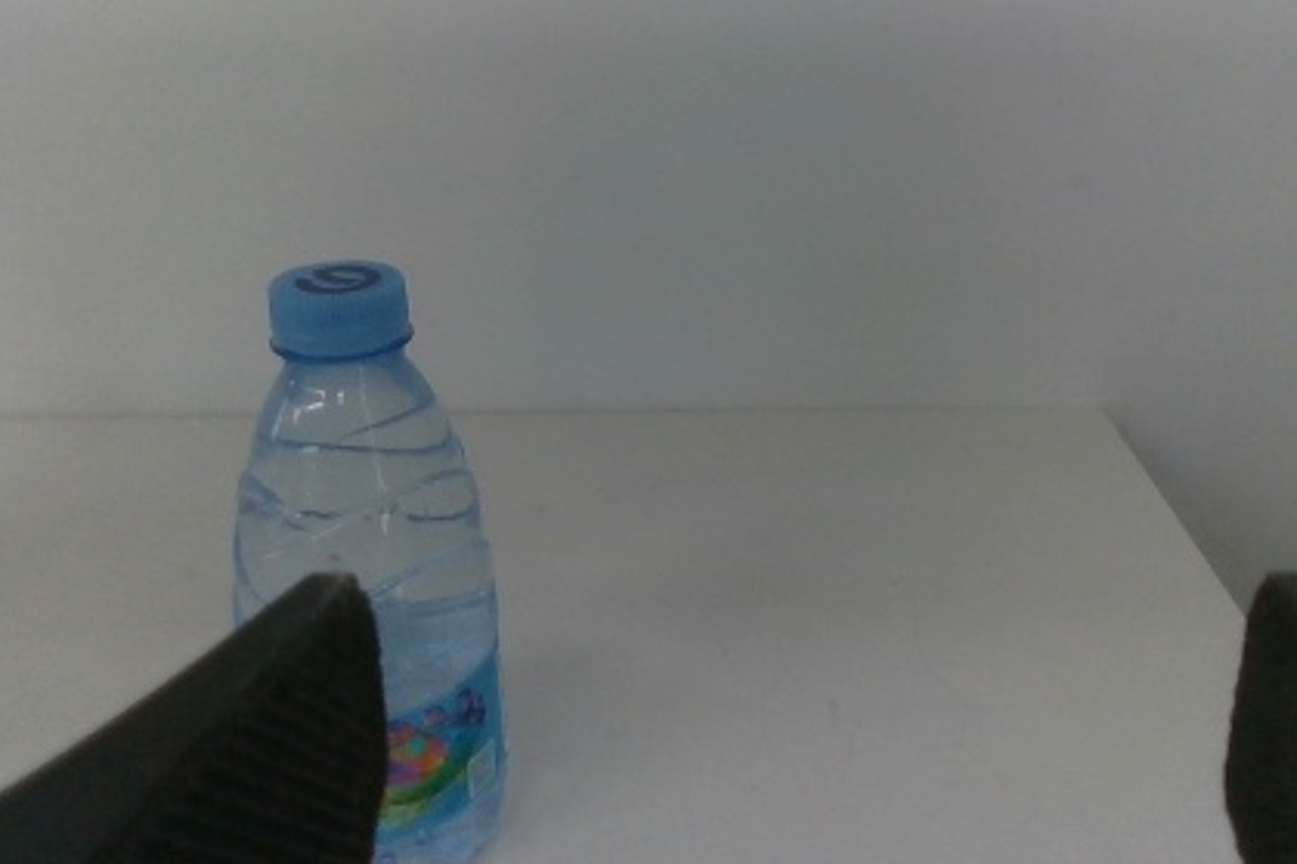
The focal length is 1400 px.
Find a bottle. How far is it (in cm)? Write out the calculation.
Location: (360, 506)
Endpoints: (237, 579), (486, 552)
Apparent size = √((486 − 237)² + (579 − 552)²) = 250 px
True size ≈ 5.9 cm
Depth = focal length × true size ÷ apparent size = 1400 × 5.9 ÷ 250 = 33.0 cm
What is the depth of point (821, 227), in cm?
62.4
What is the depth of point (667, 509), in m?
0.565
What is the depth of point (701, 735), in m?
0.428
